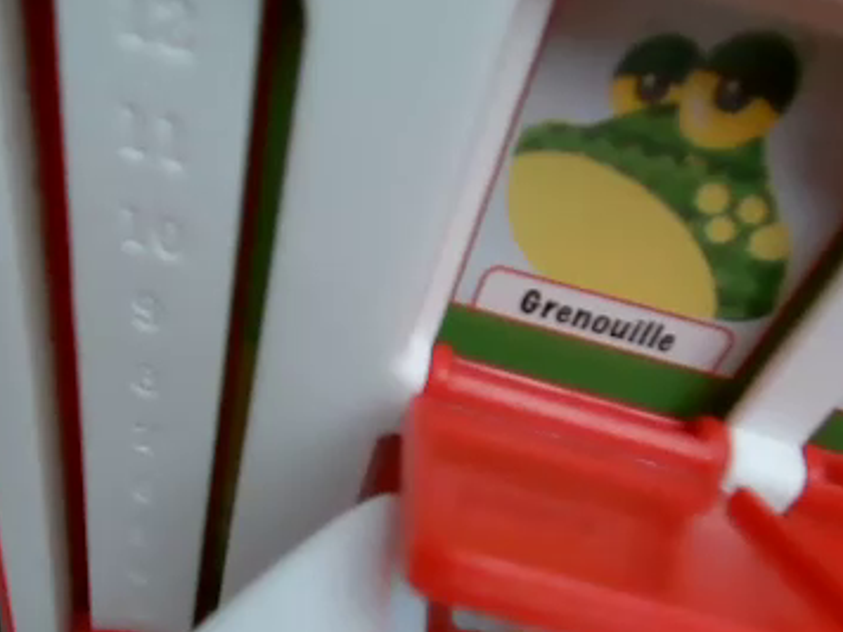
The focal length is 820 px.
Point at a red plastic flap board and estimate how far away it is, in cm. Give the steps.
Location: (567, 512)
Opposite edges: (402, 463), (842, 587)
Span in the image = sqrt((842 - 402)**2 + (587 - 463)**2) = 457 px
Actual span ~ 3.1 cm
Depth = focal length * actual span / span in the image = 820 * 3.1 / 457 = 5.6 cm
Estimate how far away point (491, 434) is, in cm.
6.5
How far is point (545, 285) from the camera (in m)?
0.067
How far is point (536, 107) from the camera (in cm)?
5.7
